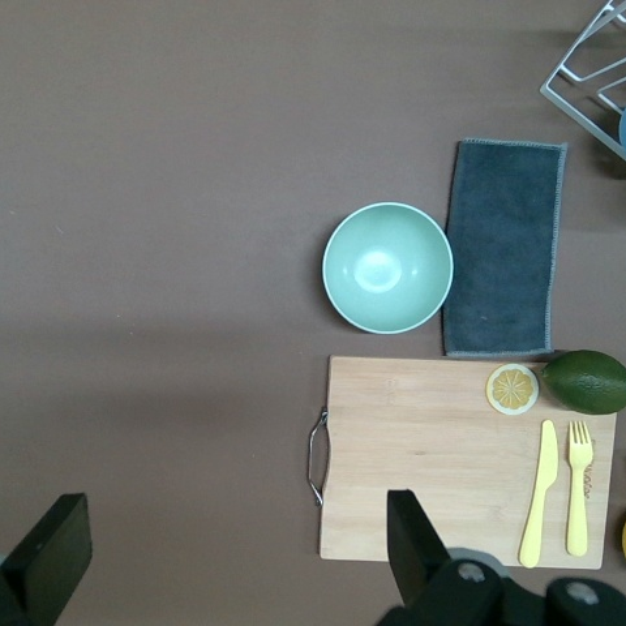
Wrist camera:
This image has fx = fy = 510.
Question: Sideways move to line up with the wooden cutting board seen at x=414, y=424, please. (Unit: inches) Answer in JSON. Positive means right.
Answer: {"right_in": 6.8}

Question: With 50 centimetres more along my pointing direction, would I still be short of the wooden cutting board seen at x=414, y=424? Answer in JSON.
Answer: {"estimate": false}

